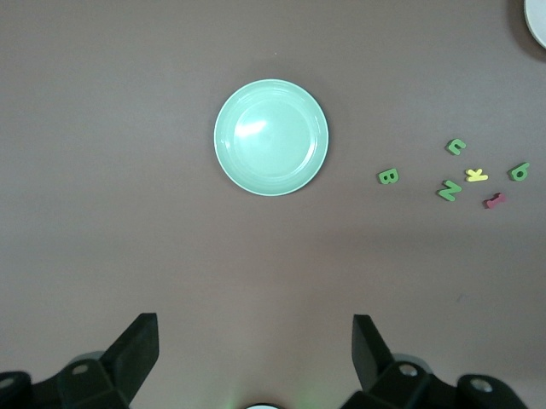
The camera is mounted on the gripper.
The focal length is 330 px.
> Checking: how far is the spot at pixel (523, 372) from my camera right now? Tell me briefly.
Estimated at 652 millimeters.
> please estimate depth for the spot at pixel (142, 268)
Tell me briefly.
Close to 659 millimeters.
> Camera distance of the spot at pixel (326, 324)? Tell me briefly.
It's roughly 658 millimeters from the lens.
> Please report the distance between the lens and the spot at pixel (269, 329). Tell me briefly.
Roughly 667 millimeters.
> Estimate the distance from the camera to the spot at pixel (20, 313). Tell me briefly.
Approximately 693 millimeters.
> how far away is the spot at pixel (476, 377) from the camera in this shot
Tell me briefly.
Approximately 100 millimeters.
